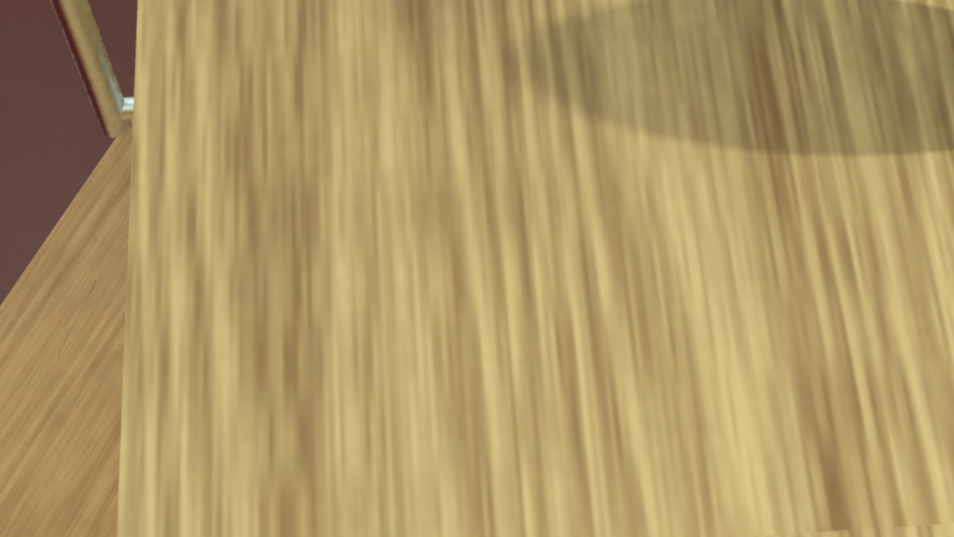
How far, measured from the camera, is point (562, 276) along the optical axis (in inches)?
13.18

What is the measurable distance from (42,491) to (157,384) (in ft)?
0.73

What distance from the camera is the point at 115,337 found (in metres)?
0.55

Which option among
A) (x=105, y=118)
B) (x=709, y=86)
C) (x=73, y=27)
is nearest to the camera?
(x=709, y=86)

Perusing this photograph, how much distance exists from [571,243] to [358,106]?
0.06 meters

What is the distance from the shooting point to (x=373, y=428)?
1.048 ft

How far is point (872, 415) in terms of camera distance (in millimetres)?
320

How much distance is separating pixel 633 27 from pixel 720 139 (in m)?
0.03

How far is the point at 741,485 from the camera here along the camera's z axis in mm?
314

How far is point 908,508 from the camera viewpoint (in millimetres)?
311

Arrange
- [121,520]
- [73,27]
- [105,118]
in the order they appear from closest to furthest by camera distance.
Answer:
[121,520]
[73,27]
[105,118]

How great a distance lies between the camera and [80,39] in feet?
1.69

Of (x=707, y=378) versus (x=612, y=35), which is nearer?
(x=707, y=378)

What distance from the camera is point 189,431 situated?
0.32m

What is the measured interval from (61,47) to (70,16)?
0.364 ft

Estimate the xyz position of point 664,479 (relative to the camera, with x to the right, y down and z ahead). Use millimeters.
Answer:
(36, 41, 314)

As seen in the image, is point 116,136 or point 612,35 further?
point 116,136

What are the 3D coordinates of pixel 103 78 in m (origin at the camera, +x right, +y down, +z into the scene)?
(-0.123, -0.062, 0.535)

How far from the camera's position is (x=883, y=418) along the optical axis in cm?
32.0

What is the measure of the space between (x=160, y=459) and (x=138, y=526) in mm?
14

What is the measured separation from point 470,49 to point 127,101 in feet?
0.75

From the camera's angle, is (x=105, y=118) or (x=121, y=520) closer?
(x=121, y=520)

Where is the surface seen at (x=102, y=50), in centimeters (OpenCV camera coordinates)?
(-12.1, -7.0, 52.6)
